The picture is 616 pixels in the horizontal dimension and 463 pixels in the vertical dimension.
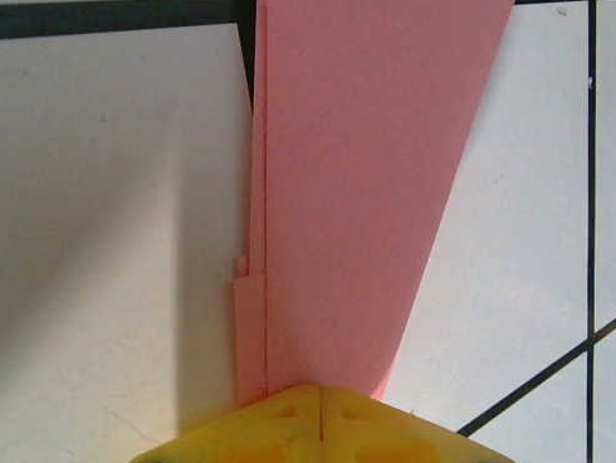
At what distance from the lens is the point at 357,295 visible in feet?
0.31

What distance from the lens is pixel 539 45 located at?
0.385 ft

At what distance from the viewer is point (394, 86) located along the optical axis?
0.09 meters

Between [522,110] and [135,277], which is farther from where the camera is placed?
[522,110]

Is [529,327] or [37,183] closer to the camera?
[37,183]

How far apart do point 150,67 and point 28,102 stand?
0.02 m

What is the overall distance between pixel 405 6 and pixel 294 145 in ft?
0.12

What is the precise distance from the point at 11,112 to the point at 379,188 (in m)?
0.06

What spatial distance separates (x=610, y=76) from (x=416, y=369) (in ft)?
0.32

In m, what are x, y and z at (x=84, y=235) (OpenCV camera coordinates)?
(-0.031, 0.001, 0.068)

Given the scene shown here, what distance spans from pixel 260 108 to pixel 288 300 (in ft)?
0.11

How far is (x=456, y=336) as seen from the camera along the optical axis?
4.58 inches

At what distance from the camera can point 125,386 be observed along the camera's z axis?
0.07 metres

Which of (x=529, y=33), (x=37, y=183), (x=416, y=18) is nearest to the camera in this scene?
(x=37, y=183)

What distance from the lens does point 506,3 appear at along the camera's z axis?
0.11m

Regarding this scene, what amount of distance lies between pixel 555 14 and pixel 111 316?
119 millimetres

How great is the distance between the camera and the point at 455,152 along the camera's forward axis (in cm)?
10.7

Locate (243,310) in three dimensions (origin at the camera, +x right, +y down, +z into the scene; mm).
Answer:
(-11, 13, 82)

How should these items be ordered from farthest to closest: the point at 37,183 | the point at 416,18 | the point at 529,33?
the point at 529,33
the point at 416,18
the point at 37,183

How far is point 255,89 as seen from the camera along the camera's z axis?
78 mm

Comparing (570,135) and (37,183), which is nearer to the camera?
(37,183)

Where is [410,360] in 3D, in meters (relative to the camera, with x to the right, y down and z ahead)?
(0.022, 0.028, 0.109)

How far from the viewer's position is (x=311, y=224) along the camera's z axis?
8.7cm
